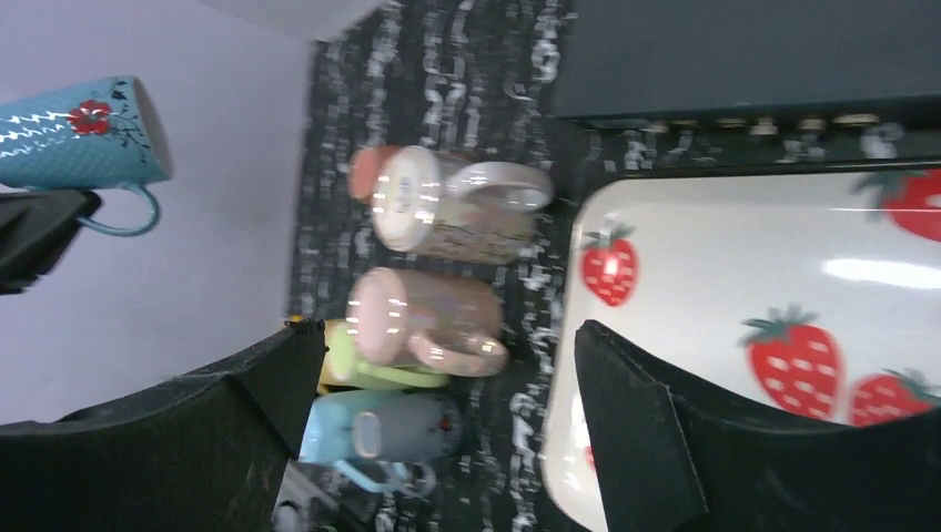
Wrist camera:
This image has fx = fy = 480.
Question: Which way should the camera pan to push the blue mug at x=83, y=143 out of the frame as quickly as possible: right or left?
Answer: right

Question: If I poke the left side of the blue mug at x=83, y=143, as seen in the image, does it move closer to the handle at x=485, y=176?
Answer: yes

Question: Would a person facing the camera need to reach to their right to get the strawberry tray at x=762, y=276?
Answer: no

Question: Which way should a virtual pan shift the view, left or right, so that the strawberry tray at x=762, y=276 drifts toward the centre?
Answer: right

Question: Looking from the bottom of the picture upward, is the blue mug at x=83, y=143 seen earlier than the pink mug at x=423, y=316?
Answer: no

